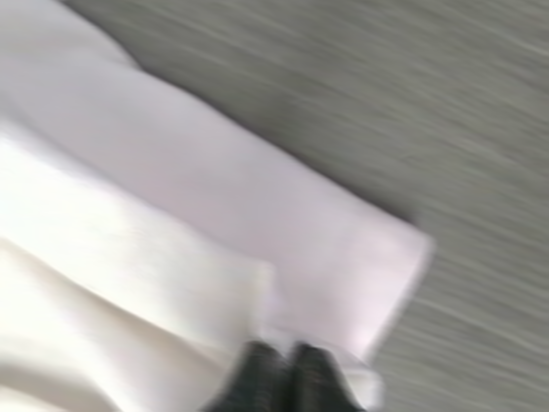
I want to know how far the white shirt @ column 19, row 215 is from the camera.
Depth: 18.9 cm.
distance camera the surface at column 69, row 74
Somewhere near 20.5 cm.
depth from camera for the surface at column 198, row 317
17.6 cm or so.
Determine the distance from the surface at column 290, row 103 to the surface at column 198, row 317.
~7.6 cm
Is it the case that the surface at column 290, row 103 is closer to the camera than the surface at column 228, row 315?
No
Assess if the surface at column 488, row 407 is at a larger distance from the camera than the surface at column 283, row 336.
Yes
